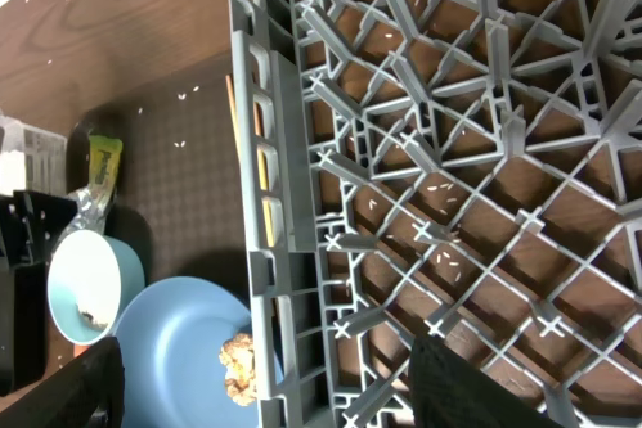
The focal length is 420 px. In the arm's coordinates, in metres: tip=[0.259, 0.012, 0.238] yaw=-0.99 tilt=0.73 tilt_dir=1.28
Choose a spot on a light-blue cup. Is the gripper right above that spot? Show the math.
Light-blue cup: at (95, 271)
Spot straight below the gripper: (435, 298)
Offset right in the picture ≈ -0.358 m
Offset up in the picture ≈ 0.012 m
Picture right, in the arm's axes = (cos(yaw), sin(yaw)) = (cos(-0.99), sin(-0.99)) = (0.549, -0.836)
Picture up, in the arm's axes = (-sin(yaw), cos(yaw)) = (0.836, 0.549)
Move = offset right × picture right + offset up × picture up = -0.358 × (0.549, -0.836) + 0.012 × (0.836, 0.549) = (-0.187, 0.306) m
Goal = tip + move = (0.259, 0.012) + (-0.187, 0.306) = (0.072, 0.318) m
Length of the move = √((-0.187)² + 0.306²) = 0.359 m
Lined up (within 0.02 m)? 0.359 ≥ 0.02, so no
